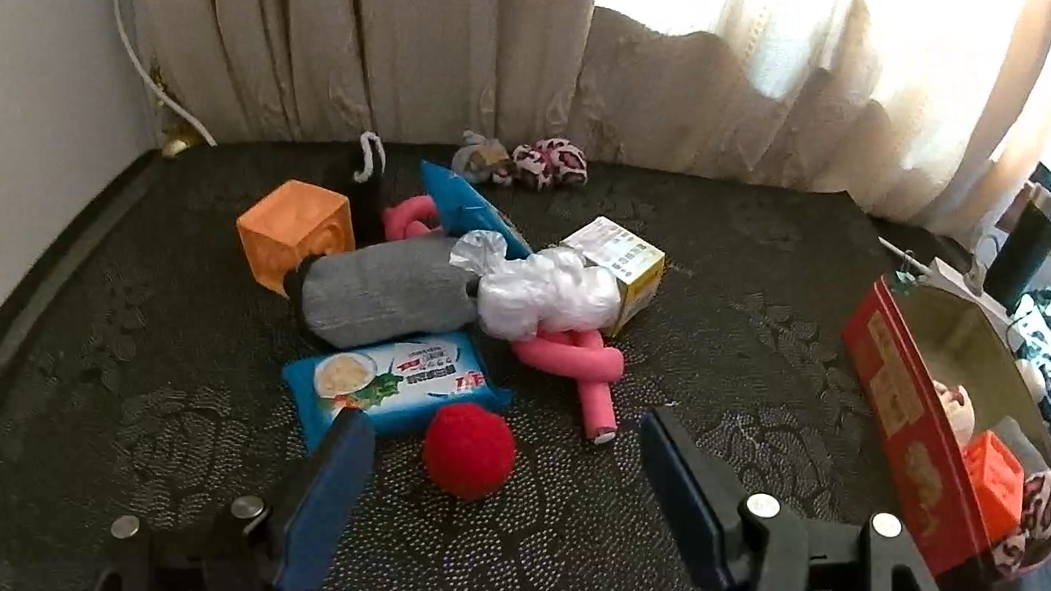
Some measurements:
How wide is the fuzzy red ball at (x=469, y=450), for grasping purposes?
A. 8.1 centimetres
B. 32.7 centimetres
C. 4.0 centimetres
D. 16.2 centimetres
C.
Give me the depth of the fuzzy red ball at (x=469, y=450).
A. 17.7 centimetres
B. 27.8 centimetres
A.
